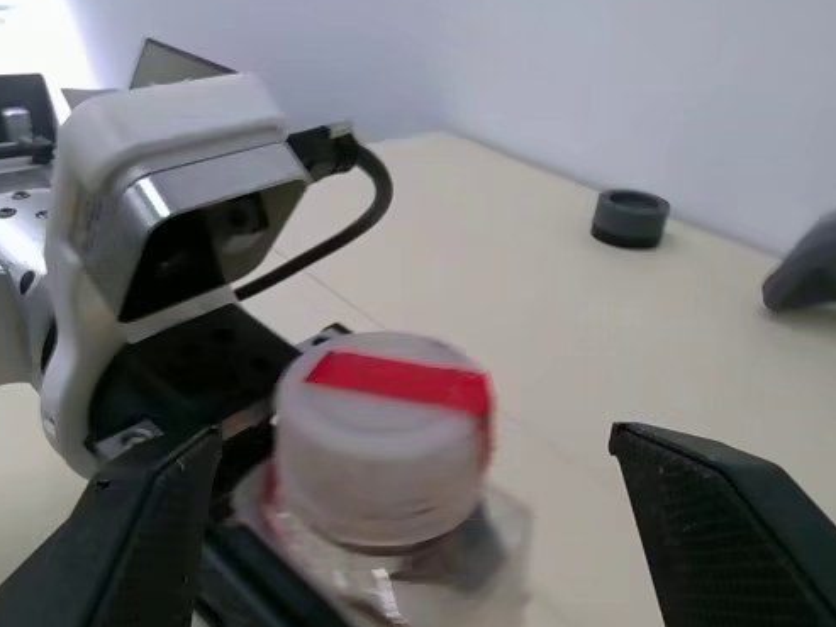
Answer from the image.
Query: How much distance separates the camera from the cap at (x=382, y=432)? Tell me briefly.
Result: Looking through the camera, the cap at (x=382, y=432) is about 10.9 cm away.
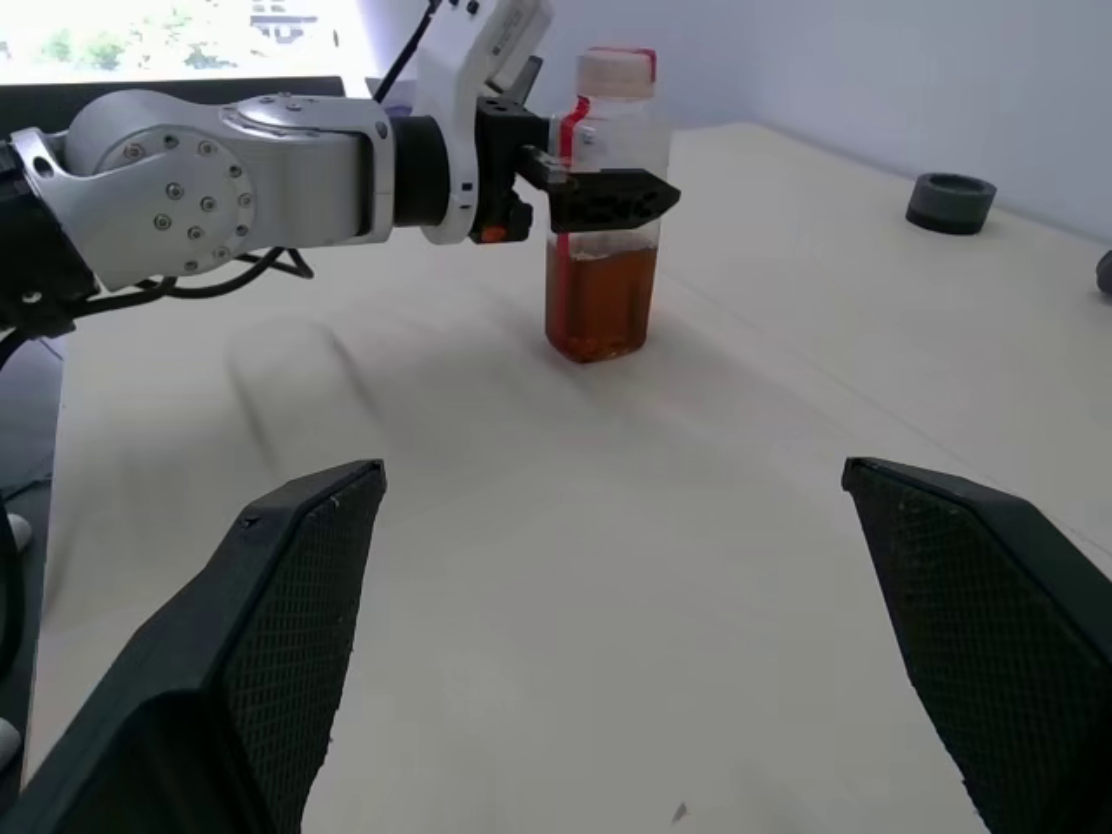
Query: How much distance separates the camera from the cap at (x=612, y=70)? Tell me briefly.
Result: Looking through the camera, the cap at (x=612, y=70) is about 32.9 cm away.
